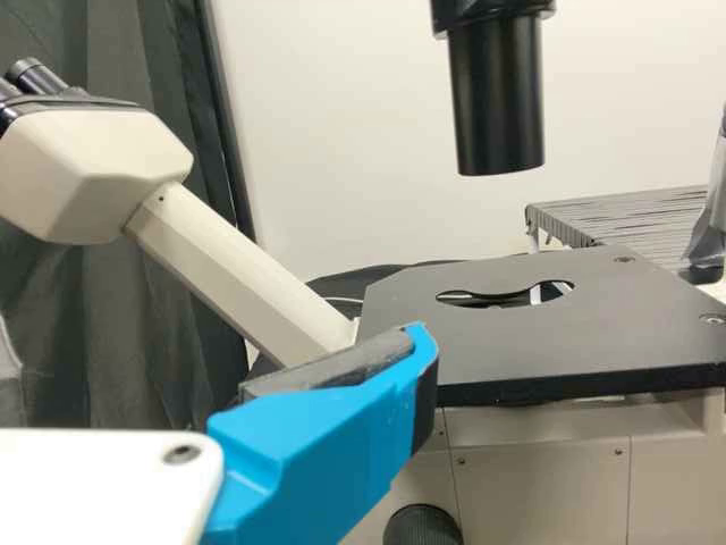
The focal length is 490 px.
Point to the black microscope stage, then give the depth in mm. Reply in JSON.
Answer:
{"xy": [545, 329], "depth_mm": 258}

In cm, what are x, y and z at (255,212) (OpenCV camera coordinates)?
(-24.1, -13.5, 111.4)

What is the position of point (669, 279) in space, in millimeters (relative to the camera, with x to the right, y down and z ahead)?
(181, 4, 295)

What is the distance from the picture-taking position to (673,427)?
10.24 inches

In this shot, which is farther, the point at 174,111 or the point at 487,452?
the point at 174,111

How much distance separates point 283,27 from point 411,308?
883 millimetres

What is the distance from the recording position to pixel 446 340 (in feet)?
0.862

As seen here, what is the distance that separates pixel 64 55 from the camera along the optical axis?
81.4cm

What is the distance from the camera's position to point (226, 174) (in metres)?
1.078

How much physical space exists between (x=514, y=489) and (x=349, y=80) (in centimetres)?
90.1

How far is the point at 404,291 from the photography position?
1.127ft

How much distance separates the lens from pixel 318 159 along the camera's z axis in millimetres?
1062

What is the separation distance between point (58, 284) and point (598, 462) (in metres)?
0.790

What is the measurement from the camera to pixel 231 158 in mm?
1068

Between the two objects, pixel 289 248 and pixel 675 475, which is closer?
pixel 675 475

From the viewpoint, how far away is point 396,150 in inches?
40.57

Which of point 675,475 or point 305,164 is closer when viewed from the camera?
point 675,475

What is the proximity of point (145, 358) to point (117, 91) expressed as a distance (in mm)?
491
